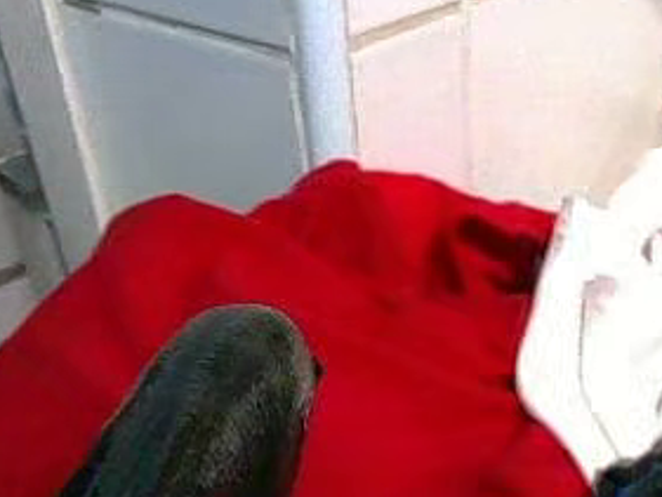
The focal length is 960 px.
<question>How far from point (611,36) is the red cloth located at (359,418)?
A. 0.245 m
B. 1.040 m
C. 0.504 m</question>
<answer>A</answer>
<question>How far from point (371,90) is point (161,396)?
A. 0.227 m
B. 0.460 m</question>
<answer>A</answer>
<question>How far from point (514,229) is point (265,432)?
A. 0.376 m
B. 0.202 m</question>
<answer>B</answer>
